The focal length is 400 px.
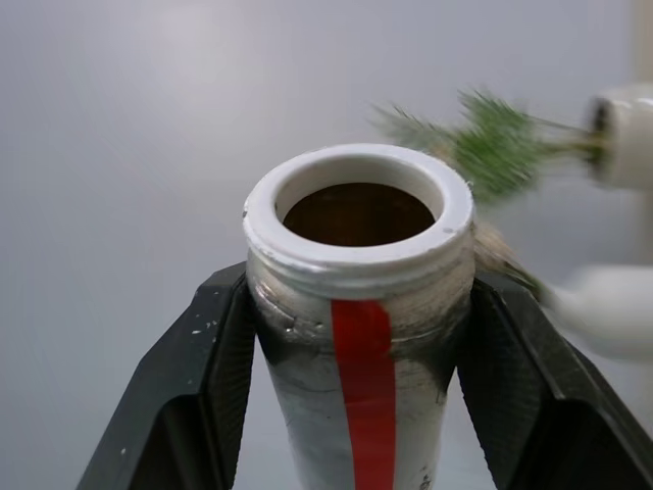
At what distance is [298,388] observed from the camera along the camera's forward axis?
78 mm

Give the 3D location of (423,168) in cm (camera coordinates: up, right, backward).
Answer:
(1.5, 1.8, -7.6)

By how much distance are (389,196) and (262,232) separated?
3.0cm

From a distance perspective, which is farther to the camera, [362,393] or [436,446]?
[436,446]

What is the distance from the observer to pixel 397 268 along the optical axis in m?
0.059

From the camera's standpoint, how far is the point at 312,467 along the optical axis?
94 millimetres

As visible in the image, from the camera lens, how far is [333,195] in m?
0.085

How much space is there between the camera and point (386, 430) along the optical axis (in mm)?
80

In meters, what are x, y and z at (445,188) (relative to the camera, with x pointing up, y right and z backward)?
(0.010, 0.021, -0.072)

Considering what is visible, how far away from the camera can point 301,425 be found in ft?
0.283

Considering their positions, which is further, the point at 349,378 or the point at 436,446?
the point at 436,446

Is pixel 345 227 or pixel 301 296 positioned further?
pixel 345 227

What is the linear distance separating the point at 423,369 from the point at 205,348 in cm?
3.8

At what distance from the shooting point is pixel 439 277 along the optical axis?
0.208 ft

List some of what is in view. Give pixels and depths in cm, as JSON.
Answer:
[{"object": "jar", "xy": [359, 338], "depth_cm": 6.5}]

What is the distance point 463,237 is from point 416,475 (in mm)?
64

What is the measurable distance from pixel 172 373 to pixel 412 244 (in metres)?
0.041

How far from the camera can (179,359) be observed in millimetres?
62
